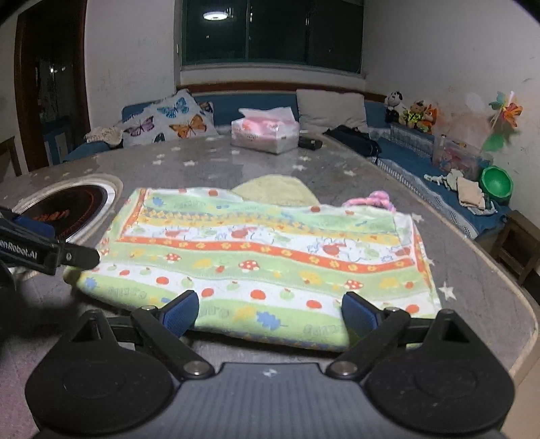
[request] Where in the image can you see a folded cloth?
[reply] (x=263, y=259)
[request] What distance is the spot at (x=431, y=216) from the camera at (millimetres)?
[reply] 300 mm
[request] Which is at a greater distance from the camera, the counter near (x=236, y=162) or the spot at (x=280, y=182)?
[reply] the counter near (x=236, y=162)
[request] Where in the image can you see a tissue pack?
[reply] (x=266, y=133)
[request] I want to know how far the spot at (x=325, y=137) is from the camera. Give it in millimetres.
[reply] 628 mm
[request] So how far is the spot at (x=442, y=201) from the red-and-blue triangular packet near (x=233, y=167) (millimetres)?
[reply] not in the image
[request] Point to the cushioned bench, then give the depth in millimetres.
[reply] (x=422, y=159), 1592 mm
